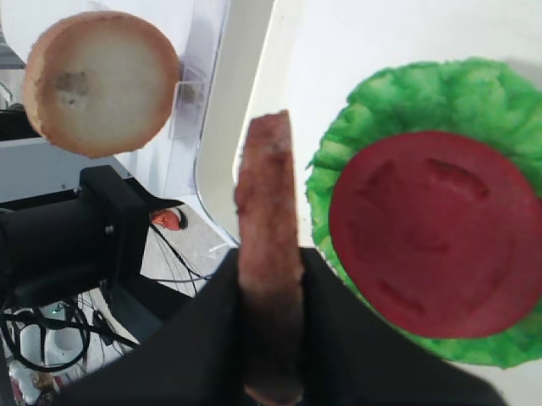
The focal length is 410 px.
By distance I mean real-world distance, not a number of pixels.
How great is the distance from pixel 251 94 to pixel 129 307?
29.7 cm

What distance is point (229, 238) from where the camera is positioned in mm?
258

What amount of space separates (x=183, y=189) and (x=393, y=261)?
20.1cm

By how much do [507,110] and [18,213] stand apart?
0.396 meters

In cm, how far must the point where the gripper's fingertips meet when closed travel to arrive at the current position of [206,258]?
197.0

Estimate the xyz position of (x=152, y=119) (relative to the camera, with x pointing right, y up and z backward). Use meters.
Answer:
(-0.083, 0.049, -0.286)

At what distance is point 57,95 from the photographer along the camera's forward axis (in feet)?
0.762

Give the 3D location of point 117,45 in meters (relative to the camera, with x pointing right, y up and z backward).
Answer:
(-0.090, 0.084, -0.242)

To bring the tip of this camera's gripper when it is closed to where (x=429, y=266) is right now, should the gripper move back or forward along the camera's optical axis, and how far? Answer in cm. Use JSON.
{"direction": "forward", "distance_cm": 3.3}

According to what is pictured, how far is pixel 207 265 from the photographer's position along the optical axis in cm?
204.5

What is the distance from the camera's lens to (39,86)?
0.224 m

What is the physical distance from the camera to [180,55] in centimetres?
28.8

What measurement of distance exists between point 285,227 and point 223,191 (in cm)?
18.6

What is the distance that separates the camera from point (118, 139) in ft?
0.902

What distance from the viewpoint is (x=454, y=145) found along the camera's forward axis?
14.1cm

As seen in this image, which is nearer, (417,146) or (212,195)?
(417,146)

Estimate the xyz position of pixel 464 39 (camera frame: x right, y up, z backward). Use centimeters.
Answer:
(7.3, 5.8, -16.0)

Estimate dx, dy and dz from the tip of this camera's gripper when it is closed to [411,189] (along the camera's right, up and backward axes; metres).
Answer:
(0.052, 0.025, -0.033)

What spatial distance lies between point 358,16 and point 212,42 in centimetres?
10.8

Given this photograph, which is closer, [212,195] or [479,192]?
[479,192]

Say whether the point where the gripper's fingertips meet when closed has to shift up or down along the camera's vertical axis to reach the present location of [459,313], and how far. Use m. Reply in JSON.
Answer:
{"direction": "down", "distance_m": 0.019}

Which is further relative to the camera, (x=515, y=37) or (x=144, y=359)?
(x=515, y=37)

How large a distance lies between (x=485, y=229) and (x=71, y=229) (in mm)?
362

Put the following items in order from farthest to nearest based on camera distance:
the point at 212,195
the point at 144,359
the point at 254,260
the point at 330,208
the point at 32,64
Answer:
1. the point at 212,195
2. the point at 32,64
3. the point at 330,208
4. the point at 254,260
5. the point at 144,359

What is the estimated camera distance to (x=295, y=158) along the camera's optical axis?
0.234 meters

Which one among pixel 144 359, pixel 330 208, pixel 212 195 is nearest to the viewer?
pixel 144 359

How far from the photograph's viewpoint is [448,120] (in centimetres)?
15.0
